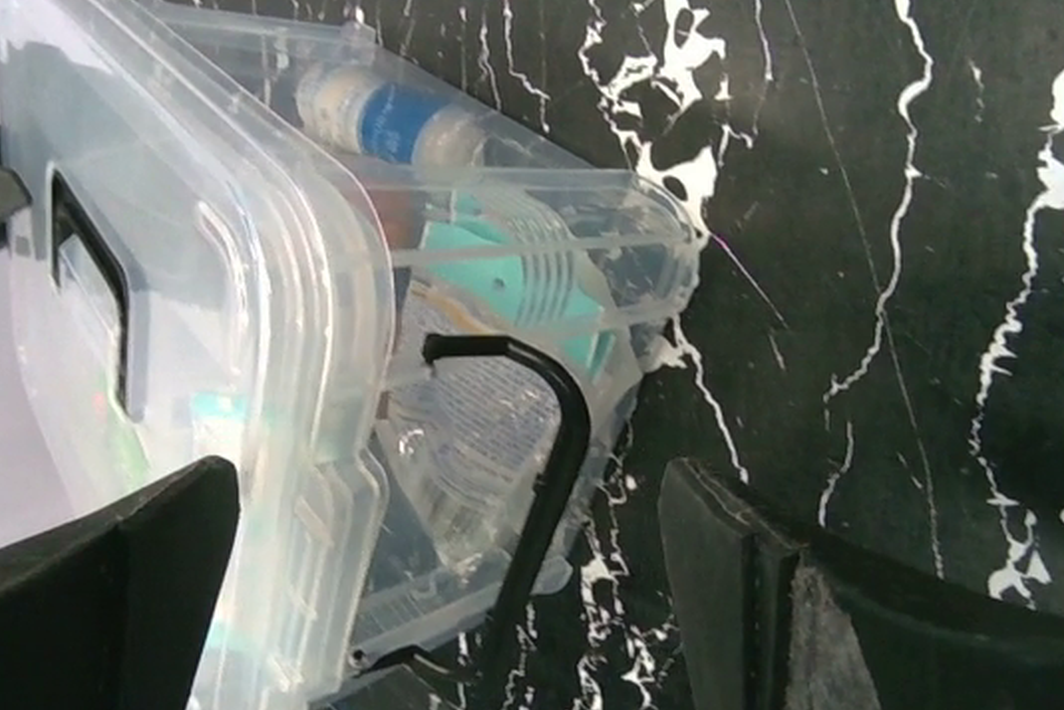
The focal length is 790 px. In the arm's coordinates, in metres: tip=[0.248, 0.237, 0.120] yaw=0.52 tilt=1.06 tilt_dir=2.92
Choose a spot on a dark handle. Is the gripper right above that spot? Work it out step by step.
Dark handle: pixel (553, 490)
Going straight down, the gripper lands at: (579, 436)
Error right in the image ≈ -0.007 m
Error up in the image ≈ -0.014 m
Image right, in the arm's axes = (cos(yaw), sin(yaw)) = (cos(0.52), sin(0.52)) = (0.868, 0.497)
Image up, in the arm's axes = (-sin(yaw), cos(yaw)) = (-0.497, 0.868)
Move = error right * image right + error up * image up = -0.007 * (0.868, 0.497) + (-0.014) * (-0.497, 0.868) = (0.001, -0.016) m
Target = tip + move = (0.248, 0.237) + (0.001, -0.016) = (0.249, 0.221) m
Length of the move = sqrt(0.001^2 + (-0.016)^2) = 0.016 m
Lined up (within 0.02 m)? 0.016 < 0.02, so yes
